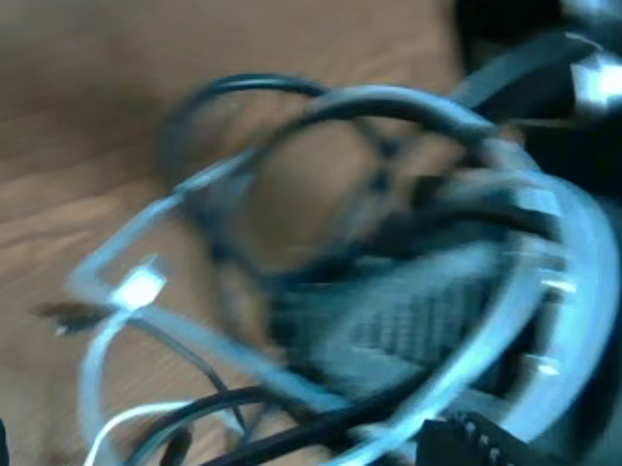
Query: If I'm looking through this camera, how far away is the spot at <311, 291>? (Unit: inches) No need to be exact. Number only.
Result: 5
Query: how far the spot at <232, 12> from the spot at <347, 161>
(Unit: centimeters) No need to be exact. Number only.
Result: 18
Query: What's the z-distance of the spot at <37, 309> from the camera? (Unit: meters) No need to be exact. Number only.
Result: 0.34
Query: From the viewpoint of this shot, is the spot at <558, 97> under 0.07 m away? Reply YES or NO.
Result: NO
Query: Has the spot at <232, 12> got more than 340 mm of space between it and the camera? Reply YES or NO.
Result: YES
